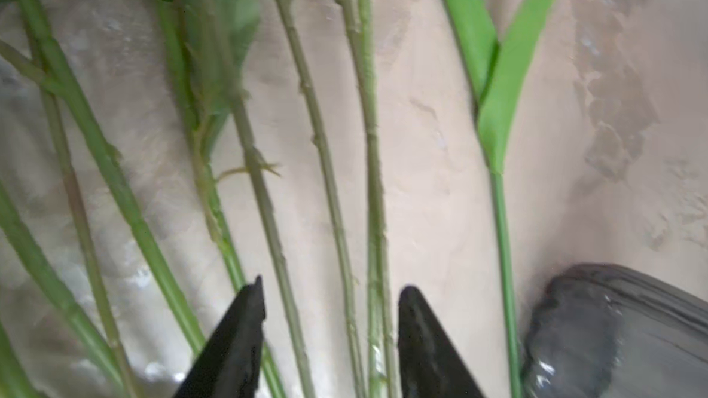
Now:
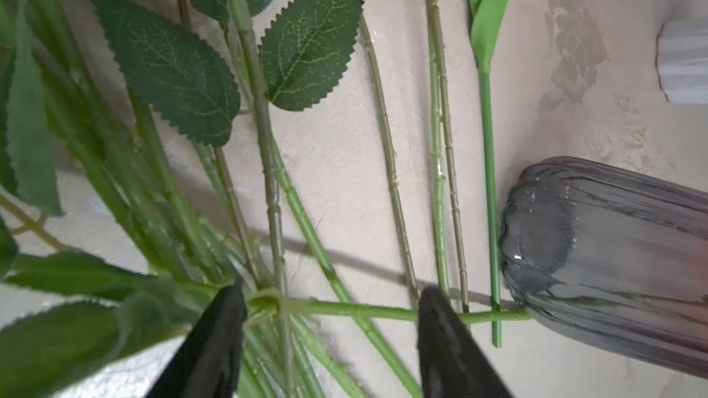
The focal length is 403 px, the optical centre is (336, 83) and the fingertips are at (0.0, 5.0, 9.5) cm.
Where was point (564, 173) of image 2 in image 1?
[599, 294]
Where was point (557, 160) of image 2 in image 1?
[591, 273]
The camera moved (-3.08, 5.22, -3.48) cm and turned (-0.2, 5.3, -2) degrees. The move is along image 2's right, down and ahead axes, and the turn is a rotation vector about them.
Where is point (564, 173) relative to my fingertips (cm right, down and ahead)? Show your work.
Match in image 1: (599, 294)
Lens distortion: small
Without the rotation = (599, 294) rotated by (0.2, -5.3, 2) degrees = (541, 289)
Disparity in y = 289 − 173 = 116 px
Pixels from centre = 289 − 83 = 206 px
Depth = (focal length × move down − pixels from centre × move ahead) / disparity = (403 × 5.22 − 206 × (-3.48)) / 116 = (2103.66 − (-716.88)) / 116 = 2820.54 / 116 = 24.3 cm
Right of the camera ≈ 13.9 cm
Down from the camera ≈ 5.1 cm
Offset = (right, down, depth) − fingertips = (13.9, 5.1, 24.3) − (0.0, 5.0, 9.5) = (13.9, 0.1, 14.8) cm
Between the fingers? no
